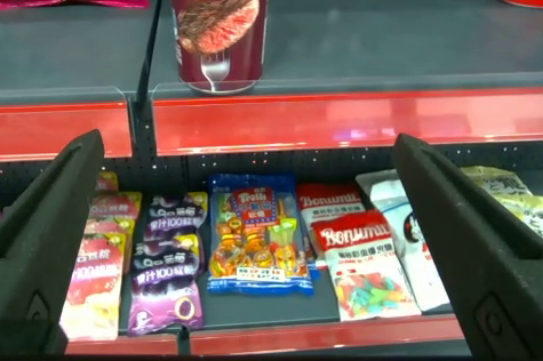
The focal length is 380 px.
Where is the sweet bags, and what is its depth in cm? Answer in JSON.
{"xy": [250, 224], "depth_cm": 63.9}
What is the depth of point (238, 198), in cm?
67.7
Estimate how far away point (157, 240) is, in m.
0.639
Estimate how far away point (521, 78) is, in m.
0.285
